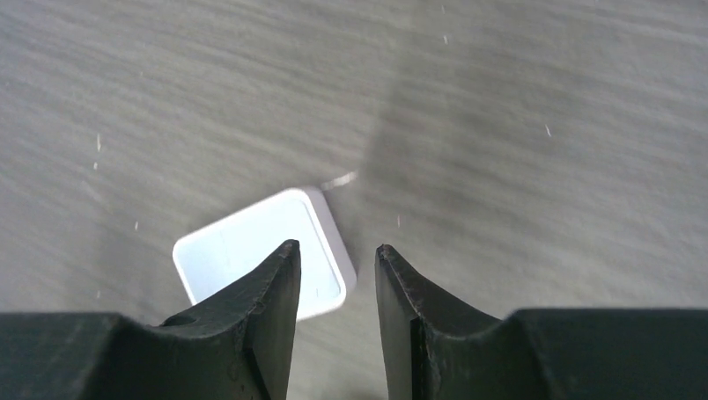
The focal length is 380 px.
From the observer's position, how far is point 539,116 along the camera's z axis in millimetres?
190

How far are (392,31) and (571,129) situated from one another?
104mm

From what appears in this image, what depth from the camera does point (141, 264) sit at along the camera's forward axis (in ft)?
0.901

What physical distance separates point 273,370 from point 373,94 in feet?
0.533

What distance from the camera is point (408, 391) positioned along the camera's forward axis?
7.1 cm

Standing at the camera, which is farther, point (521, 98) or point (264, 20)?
point (264, 20)

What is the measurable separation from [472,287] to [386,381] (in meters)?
0.081

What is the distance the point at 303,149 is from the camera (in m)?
0.228

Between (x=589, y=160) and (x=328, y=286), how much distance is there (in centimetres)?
14.7

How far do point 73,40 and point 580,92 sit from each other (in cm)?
32.7

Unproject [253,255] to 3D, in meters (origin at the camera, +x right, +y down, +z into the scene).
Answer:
(-0.059, 0.032, 0.220)

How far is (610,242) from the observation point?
18.8 cm

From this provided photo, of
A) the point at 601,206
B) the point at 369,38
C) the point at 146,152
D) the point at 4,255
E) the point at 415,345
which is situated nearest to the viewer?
the point at 415,345

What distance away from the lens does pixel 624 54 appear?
0.583ft

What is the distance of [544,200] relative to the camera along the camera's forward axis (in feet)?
0.637

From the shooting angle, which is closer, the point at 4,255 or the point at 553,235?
the point at 553,235

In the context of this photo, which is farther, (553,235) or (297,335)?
(297,335)

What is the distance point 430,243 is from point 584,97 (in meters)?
0.104

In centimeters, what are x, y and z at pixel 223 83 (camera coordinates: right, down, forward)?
(-8.2, -7.3, 23.8)

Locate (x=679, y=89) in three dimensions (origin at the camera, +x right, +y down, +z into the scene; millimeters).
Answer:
(145, -50, 173)

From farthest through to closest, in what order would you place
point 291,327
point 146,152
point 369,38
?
point 146,152 → point 369,38 → point 291,327

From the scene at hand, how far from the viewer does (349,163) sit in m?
0.221

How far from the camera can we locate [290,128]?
0.229 metres
